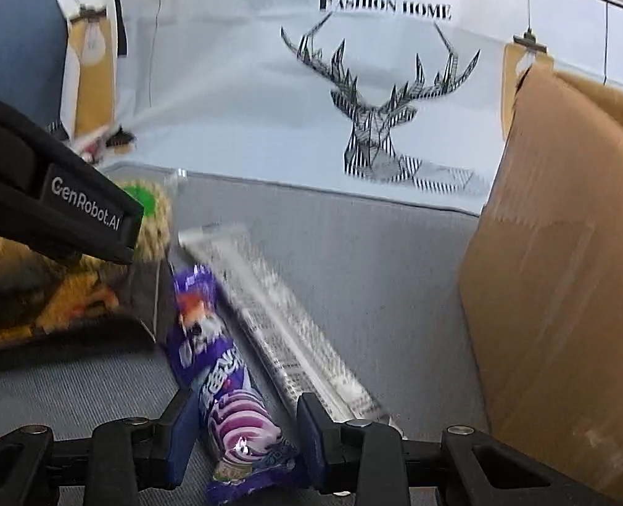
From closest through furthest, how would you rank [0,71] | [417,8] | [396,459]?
[396,459] → [0,71] → [417,8]

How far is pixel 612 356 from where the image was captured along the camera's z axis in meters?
0.108

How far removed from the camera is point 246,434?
0.127 meters

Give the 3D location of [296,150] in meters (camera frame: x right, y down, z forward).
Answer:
(-0.011, -0.085, 0.377)

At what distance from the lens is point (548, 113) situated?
0.531ft

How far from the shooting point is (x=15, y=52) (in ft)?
0.858

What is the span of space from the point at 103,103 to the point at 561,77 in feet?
1.160

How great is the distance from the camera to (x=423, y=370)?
202 mm

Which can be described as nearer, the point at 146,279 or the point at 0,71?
the point at 146,279

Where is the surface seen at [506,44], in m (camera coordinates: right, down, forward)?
(0.198, -0.209, 0.398)

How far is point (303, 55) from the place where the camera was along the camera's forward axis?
1.310 ft

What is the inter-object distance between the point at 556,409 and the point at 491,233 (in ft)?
0.342

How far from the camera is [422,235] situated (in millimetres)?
292

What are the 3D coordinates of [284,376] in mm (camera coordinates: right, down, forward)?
(-10, 48, 177)

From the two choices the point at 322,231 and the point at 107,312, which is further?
the point at 322,231

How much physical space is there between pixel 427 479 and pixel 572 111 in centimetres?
13.3

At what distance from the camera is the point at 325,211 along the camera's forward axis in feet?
0.994

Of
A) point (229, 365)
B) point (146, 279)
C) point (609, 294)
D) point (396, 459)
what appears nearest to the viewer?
point (396, 459)

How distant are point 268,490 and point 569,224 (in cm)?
14.1

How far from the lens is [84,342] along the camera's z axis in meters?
0.190

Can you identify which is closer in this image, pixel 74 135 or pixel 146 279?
pixel 146 279

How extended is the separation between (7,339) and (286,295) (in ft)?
0.429

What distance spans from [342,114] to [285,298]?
0.807ft
